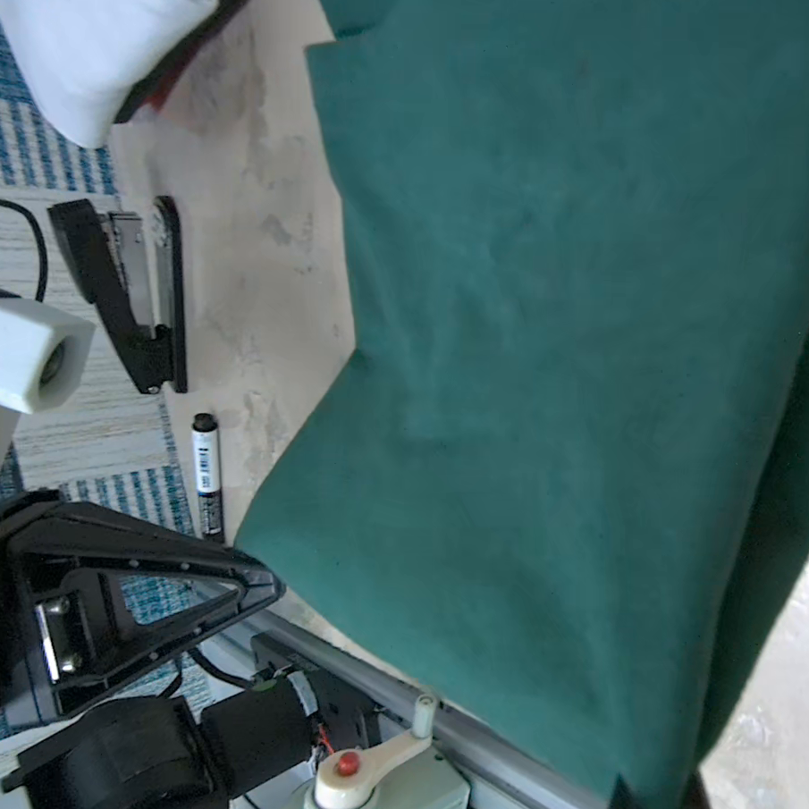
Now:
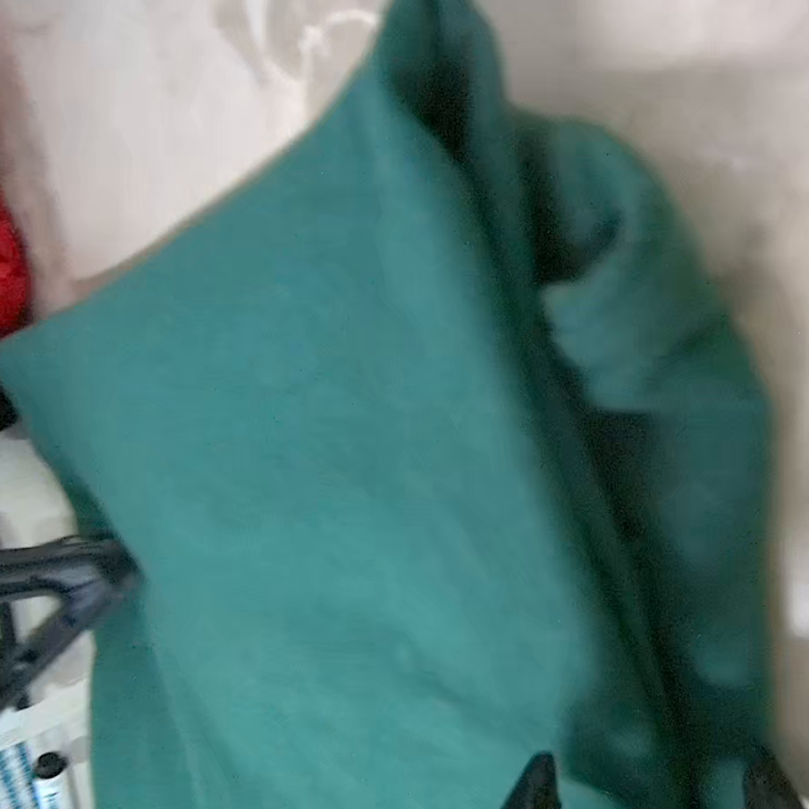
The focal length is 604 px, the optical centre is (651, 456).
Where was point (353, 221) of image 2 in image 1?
out of view
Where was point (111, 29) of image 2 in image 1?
out of view
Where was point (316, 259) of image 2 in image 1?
out of view
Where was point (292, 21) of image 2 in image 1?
out of view
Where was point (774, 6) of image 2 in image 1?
out of view
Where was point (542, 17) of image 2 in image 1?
out of view
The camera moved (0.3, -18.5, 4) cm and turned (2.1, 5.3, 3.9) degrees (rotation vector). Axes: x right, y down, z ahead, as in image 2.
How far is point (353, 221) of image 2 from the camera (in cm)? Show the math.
Match in image 1: out of view, so can't triangulate
Depth ≈ 10.5 cm
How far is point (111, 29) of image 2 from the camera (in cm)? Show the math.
Match in image 1: out of view, so can't triangulate
Depth ≈ 17.3 cm
